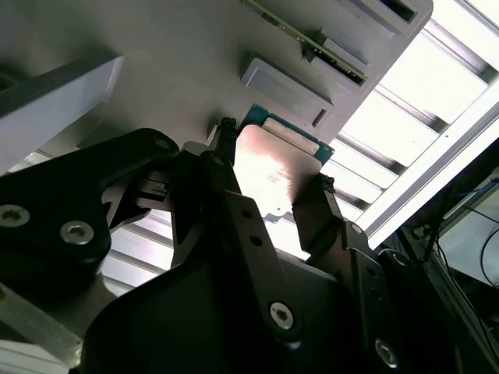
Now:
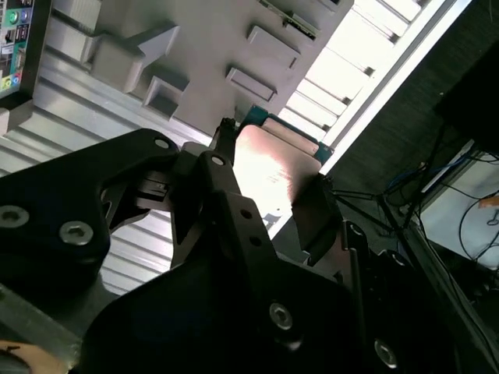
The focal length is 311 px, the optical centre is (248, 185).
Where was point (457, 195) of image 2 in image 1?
[480, 219]
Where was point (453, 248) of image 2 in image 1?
[473, 274]
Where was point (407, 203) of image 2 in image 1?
[422, 225]
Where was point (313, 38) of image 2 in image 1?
[360, 81]
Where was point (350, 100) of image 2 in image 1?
[404, 168]
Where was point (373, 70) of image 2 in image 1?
[445, 124]
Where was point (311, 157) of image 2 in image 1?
moved
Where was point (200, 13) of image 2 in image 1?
[160, 36]
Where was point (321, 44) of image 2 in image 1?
[368, 87]
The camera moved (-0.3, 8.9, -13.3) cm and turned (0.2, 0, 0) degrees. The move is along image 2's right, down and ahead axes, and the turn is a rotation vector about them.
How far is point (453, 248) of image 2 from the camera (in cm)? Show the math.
Same point in image 1: (473, 274)
Lens distortion: small
With the camera's turn undone = (473, 274) rotated by (-0.2, 0, 0) degrees = (473, 275)
Disparity in y = 275 − 248 = 27 px
Pixels from centre = 275 − 185 = 90 px
Depth = (focal length × move down − pixels from centre × move ahead) ÷ disparity = (311 × 8.9 − 90 × (-13.3)) ÷ 27 = (2767.9 − (-1197)) ÷ 27 = 3964.9 ÷ 27 = 146.8 cm
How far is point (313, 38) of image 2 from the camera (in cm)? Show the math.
Same point in image 1: (360, 81)
Lens distortion: small
With the camera's turn undone = (360, 81) rotated by (-0.2, 0, 0) degrees = (360, 82)
Disparity in x = 360 − 313 = 47 px
Pixels from centre = 360 − 248 = 112 px
Depth = (focal length × move right − pixels from centre × move ahead) ÷ disparity = (311 × (-0.3) − 112 × (-13.3)) ÷ 47 = (-93.3 − (-1489.6)) ÷ 47 = 1396.3 ÷ 47 = 29.7 cm
